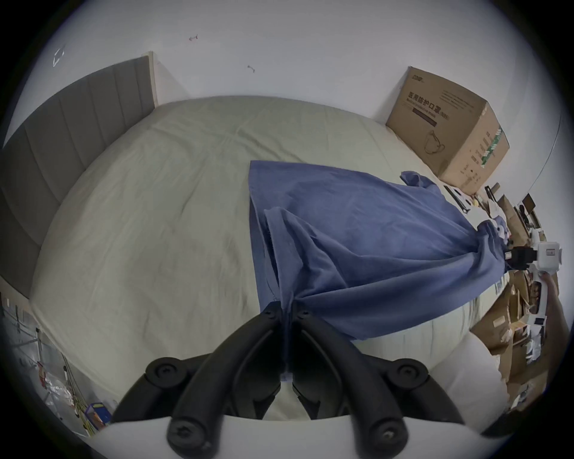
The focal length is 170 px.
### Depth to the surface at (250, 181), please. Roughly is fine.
about 29 centimeters

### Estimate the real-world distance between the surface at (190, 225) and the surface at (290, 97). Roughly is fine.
about 95 centimeters

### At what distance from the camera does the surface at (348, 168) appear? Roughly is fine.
about 39 centimeters

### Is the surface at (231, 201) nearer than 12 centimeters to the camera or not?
no

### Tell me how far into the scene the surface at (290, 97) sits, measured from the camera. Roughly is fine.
about 78 centimeters

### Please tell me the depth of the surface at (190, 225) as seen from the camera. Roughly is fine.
about 23 centimeters

